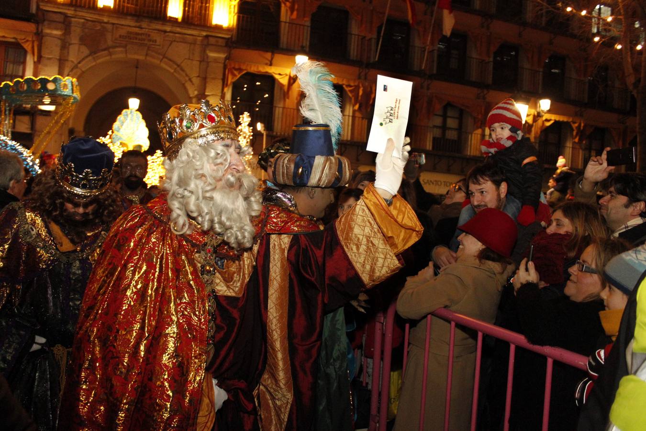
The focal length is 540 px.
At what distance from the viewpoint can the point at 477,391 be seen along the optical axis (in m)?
3.11

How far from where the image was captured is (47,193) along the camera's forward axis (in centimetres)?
336

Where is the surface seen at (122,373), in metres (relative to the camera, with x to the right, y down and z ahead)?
(-0.85, 0.67, 2.30)

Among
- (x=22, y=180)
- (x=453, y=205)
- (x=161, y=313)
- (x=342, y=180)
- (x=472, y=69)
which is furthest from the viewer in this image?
(x=472, y=69)

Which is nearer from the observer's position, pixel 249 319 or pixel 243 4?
pixel 249 319

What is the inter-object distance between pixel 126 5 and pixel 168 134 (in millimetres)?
16531

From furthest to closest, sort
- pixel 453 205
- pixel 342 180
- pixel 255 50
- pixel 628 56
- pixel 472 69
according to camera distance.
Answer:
pixel 472 69 > pixel 255 50 > pixel 628 56 > pixel 453 205 > pixel 342 180

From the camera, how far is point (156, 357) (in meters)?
2.35

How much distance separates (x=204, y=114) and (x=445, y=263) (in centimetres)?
211

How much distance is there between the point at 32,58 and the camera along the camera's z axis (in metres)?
16.7

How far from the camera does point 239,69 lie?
62.8 feet

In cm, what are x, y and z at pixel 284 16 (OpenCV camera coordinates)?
(-147, -749, 2042)

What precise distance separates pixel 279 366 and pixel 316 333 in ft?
0.77

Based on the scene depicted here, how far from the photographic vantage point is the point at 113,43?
1694 centimetres

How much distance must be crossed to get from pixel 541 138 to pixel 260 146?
539 inches

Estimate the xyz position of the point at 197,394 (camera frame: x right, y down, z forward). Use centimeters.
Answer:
(-54, 78, 235)

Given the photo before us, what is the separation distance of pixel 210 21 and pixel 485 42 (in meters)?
12.2

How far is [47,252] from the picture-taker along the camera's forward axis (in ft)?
10.6

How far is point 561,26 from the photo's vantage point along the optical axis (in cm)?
2486

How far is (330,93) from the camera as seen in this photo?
124 inches

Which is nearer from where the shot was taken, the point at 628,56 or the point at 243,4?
the point at 628,56

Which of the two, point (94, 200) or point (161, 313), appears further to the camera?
point (94, 200)

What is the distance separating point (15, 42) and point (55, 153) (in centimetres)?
435
